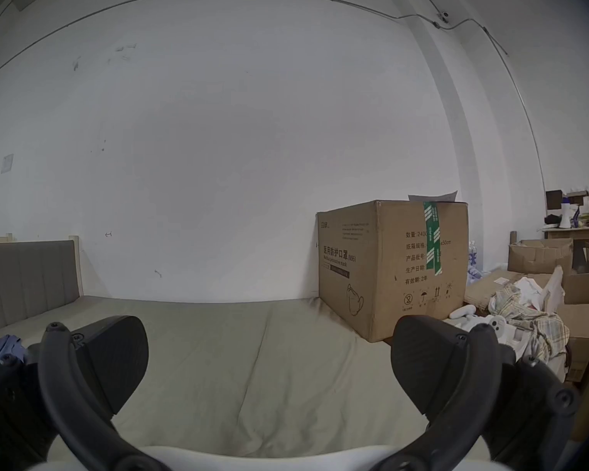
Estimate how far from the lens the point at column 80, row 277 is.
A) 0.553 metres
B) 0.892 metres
B
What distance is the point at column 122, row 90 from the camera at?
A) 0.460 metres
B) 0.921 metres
B
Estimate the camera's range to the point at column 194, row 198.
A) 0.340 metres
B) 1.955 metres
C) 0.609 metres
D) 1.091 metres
D
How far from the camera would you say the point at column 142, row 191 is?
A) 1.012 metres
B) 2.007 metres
A
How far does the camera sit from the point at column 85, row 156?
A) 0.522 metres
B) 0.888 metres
B
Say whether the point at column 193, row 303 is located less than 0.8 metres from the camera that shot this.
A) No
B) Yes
A
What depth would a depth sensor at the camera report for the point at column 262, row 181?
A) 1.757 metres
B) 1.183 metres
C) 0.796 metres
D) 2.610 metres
B
